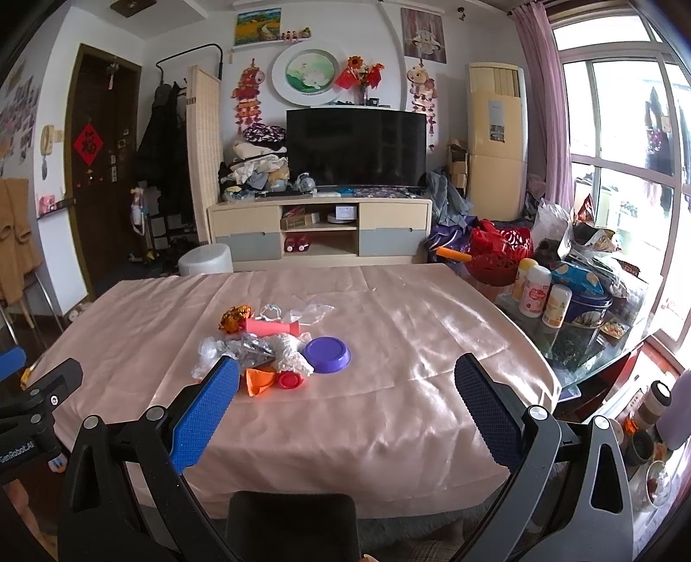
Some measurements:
Q: Work out how far pixel x=175, y=285 is from the camera's viewpoint. Give it in m.
A: 0.62 m
Q: What's the depth of pixel x=487, y=166 in this frame, in m?
A: 1.63 m
Q: Tell me which of pixel x=132, y=171 and pixel x=479, y=316 is more distant from the lens.
A: Pixel x=132, y=171
Q: What distance separates pixel x=282, y=80 from the camera, in m?
A: 1.63 m
Q: Is pixel x=500, y=341 in front of pixel x=192, y=251, as seen from the camera? True or false?
A: True
Q: How far off is pixel x=500, y=341 from pixel x=132, y=171, in m?
A: 2.72 m
Q: I'm wondering how far pixel x=175, y=285 is from pixel x=282, y=80. Give it in m.
A: 1.92 m
